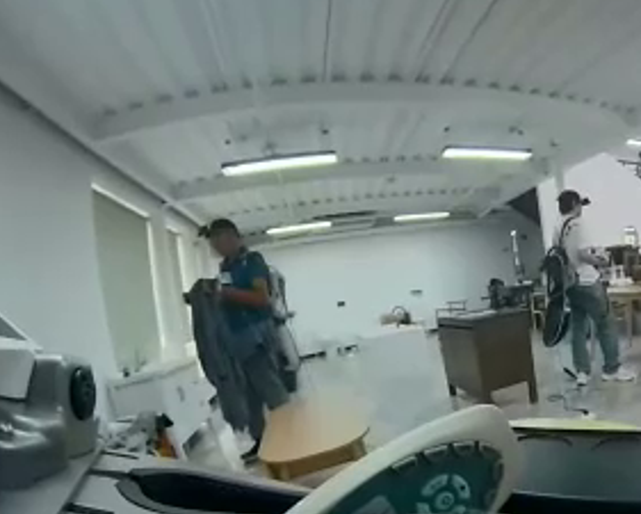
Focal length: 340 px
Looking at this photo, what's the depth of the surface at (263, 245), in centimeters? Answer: I'd estimate 598.4 cm.
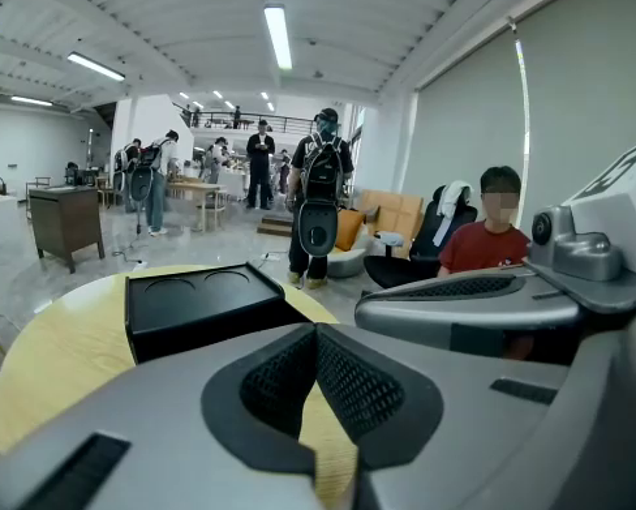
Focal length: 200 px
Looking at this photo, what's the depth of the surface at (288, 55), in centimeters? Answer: I'd estimate 178.2 cm.
